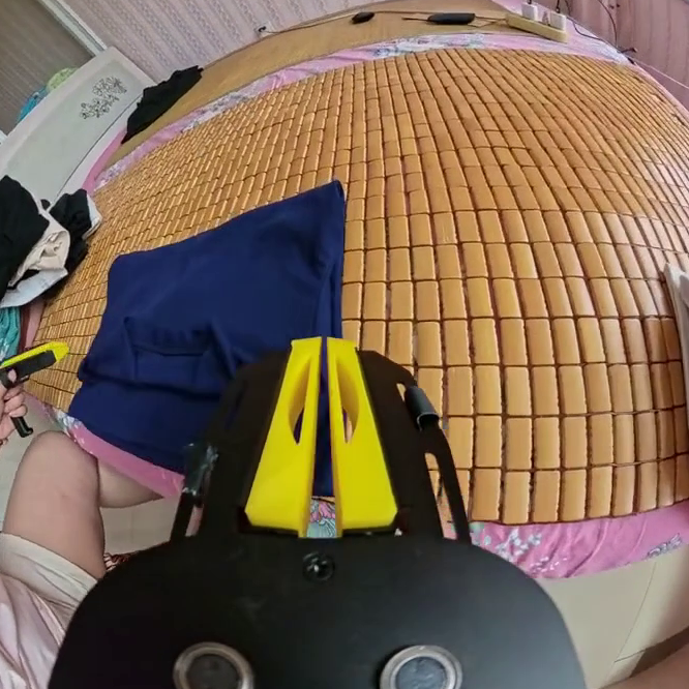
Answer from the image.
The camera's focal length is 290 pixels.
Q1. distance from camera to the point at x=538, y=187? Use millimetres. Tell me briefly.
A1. Approximately 259 mm.

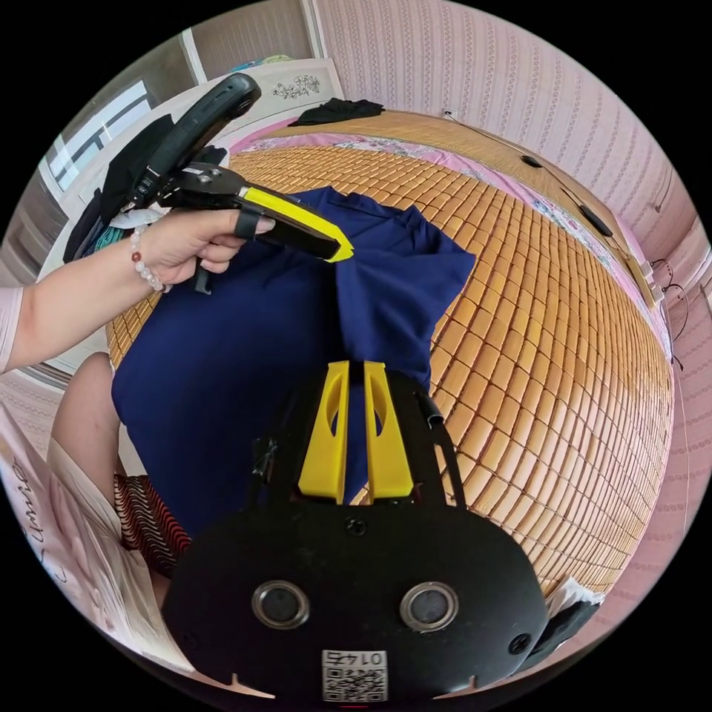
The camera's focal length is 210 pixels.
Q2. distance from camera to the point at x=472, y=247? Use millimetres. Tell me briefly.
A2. Approximately 256 mm.

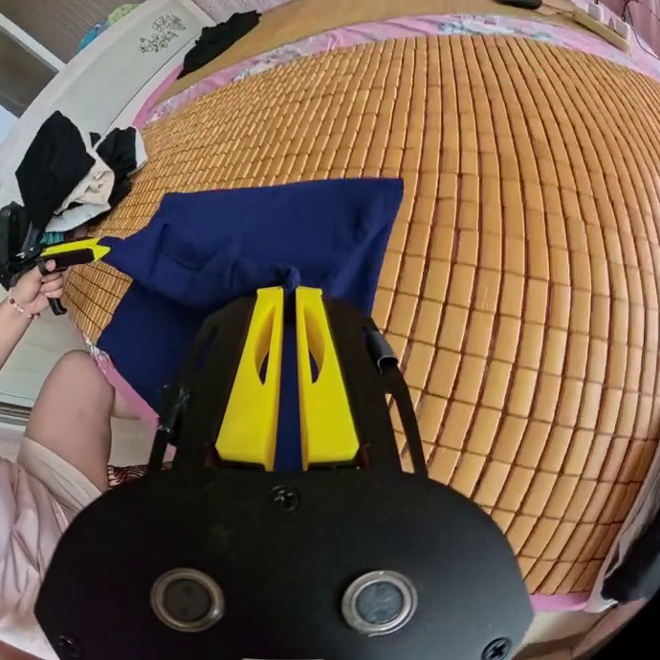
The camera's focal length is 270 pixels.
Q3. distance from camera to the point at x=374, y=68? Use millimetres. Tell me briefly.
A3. Approximately 349 mm.

